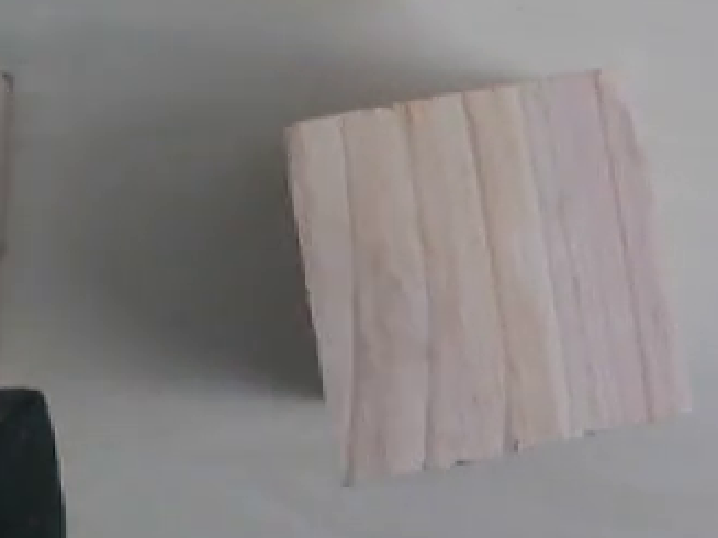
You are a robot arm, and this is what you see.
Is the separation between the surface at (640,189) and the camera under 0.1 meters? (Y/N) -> N
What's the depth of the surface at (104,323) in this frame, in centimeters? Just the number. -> 24.3
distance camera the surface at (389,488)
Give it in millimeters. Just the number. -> 246
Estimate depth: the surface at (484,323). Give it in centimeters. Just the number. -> 17.9
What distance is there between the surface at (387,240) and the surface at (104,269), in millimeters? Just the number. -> 87
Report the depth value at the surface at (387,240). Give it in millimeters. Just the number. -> 179
